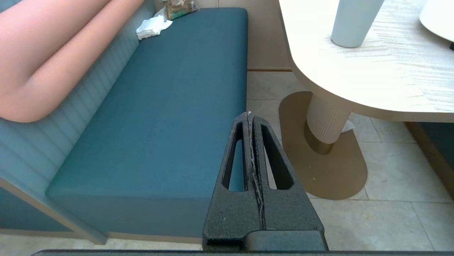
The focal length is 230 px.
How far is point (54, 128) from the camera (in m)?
0.581
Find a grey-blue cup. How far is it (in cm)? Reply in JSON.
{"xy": [356, 11], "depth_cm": 39.1}
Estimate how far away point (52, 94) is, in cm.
52.0
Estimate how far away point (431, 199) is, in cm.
96.2
